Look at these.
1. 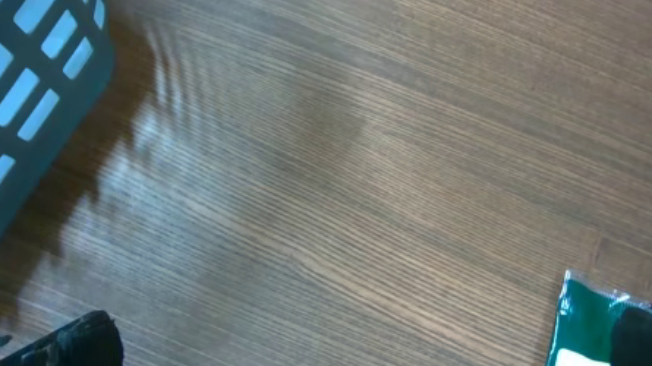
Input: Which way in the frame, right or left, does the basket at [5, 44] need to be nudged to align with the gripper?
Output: Right
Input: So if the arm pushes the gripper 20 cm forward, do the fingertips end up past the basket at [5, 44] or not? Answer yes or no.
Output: Yes
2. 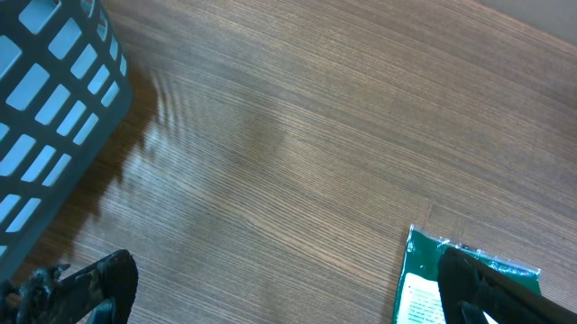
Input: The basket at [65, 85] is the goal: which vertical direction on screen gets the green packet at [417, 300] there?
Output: Up
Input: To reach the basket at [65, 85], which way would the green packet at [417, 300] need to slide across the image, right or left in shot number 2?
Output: Left
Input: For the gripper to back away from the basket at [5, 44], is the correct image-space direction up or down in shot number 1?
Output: Down
